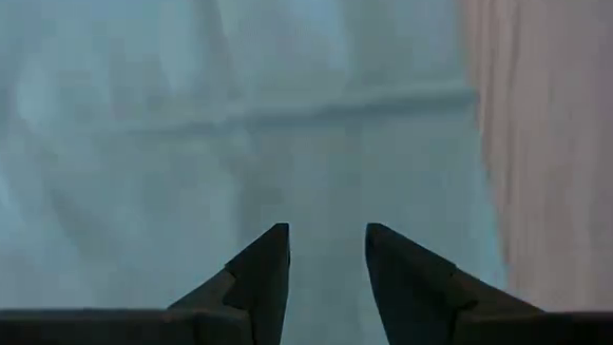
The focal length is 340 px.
the spot at pixel <563, 184> depth (from camera) (inches):
7.1
true distance the spot at pixel <190, 283> to the spot at pixel <328, 188> (inches):
2.8
depth of the spot at pixel <426, 168> (inches):
6.6
